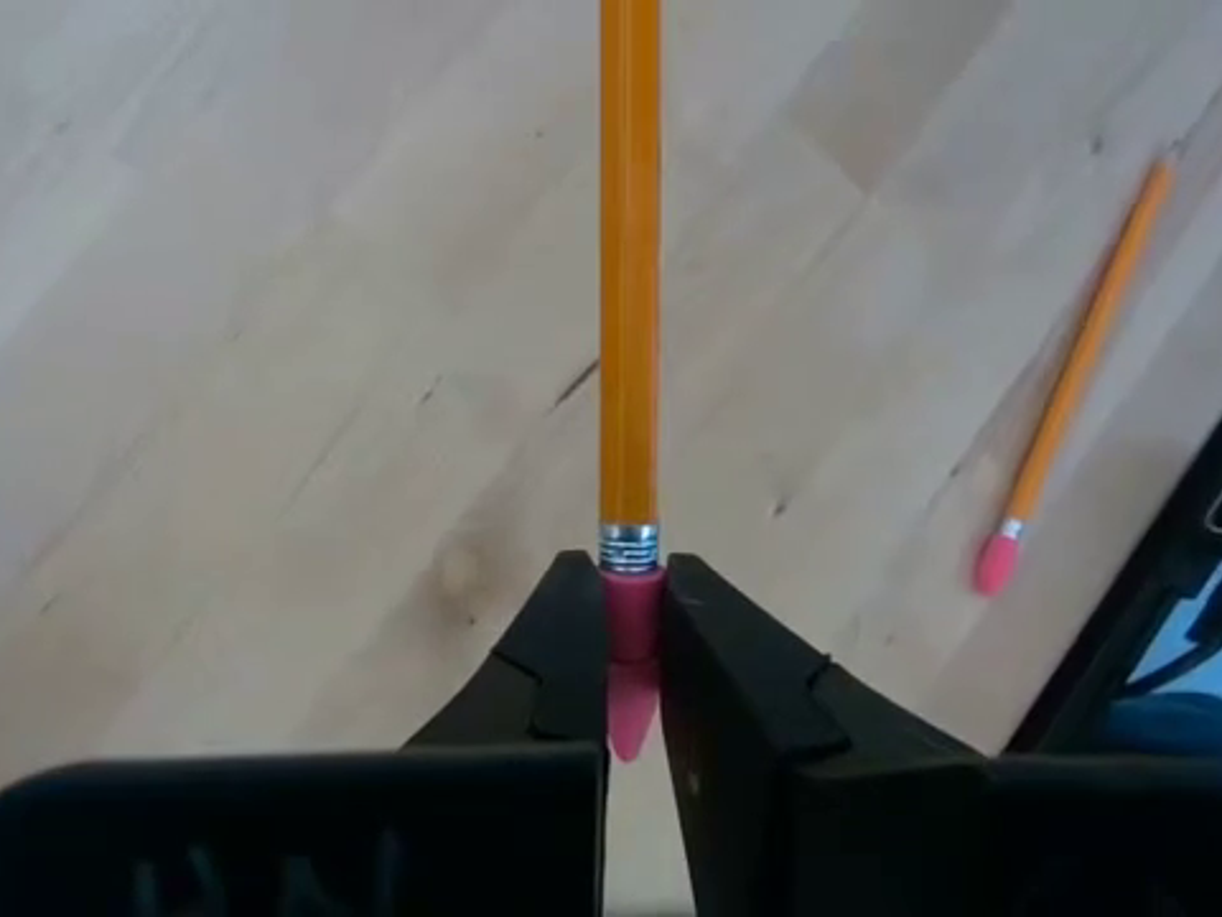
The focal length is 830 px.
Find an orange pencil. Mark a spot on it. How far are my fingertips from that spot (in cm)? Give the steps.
Where the fingertips would meet: at (638, 613), depth ~ 11.0 cm
Orange pencil: at (999, 559), depth ~ 31.9 cm
Forward = object depth - fingertip depth = 31.9 - 11.0 = 20.9 cm
Right of the fingertips ~ 16.0 cm
Down from the fingertips ~ 1.6 cm
Total distance = sqrt(forward**2 + right**2 + down**2) = sqrt(20.9**2 + 16.0**2 + 1.6**2) = 26.4 cm
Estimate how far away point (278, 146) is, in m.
0.260
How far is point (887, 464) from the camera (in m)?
0.314
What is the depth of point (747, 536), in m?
0.301
